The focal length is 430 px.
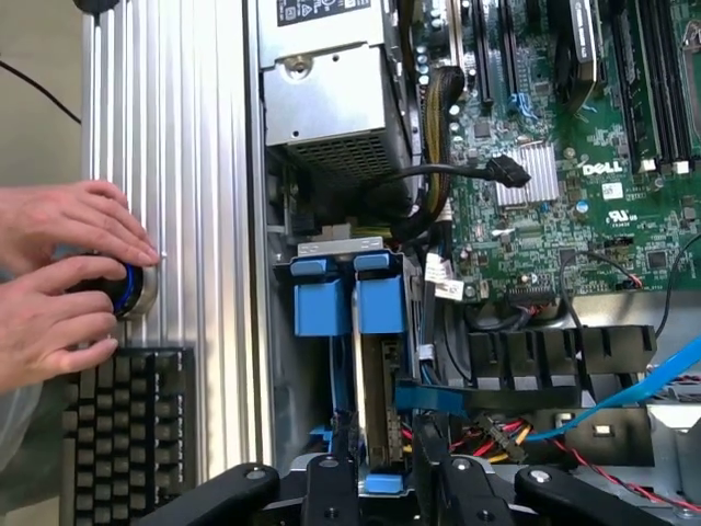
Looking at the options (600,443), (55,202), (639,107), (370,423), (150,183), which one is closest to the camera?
(370,423)

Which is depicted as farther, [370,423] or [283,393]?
[283,393]

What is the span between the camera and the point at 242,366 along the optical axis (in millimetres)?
396

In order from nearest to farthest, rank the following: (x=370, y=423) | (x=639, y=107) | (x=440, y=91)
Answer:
(x=370, y=423) → (x=440, y=91) → (x=639, y=107)

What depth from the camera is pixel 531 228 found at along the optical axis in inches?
12.91

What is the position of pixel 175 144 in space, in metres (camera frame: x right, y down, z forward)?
(-0.178, -0.127, 0.439)

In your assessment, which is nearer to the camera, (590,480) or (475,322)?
(590,480)

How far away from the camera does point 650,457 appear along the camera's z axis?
22.6 cm

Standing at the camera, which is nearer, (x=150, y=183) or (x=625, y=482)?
(x=625, y=482)

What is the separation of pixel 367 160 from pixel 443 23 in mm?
186

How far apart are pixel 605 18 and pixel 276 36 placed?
26.3 centimetres

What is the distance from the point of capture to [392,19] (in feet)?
0.884

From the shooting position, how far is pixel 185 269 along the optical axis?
0.421 meters

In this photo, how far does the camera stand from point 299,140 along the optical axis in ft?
0.720

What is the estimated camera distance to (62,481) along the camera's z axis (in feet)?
1.276

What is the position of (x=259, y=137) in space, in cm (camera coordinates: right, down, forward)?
(-4.7, -6.7, 22.1)

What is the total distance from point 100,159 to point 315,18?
34.3 cm

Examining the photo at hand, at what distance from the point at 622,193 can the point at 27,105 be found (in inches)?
76.41

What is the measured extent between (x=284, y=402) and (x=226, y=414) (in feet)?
0.617

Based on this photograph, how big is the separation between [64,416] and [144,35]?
1.302ft

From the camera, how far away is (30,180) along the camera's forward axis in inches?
59.44

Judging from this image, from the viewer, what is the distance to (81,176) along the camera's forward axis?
45.7cm

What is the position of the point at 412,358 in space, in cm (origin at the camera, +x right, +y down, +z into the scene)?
(3.1, 4.6, 21.7)
